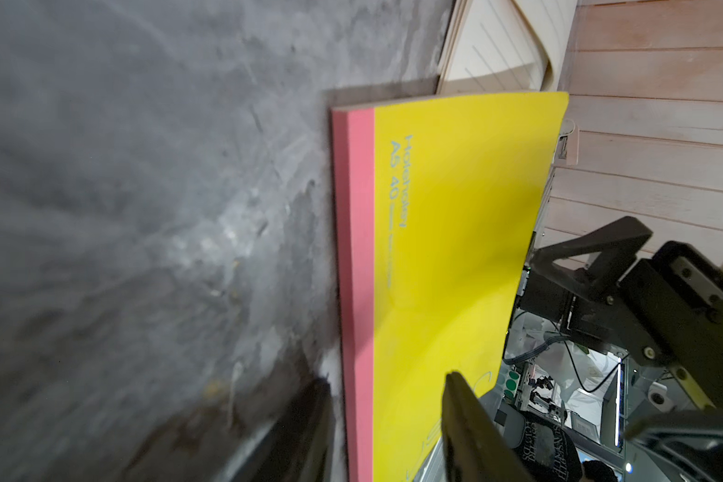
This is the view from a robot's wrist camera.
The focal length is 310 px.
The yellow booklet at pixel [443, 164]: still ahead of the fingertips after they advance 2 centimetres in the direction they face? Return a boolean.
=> true
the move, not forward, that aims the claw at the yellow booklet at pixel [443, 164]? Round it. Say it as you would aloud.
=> right: two centimetres and up: six centimetres
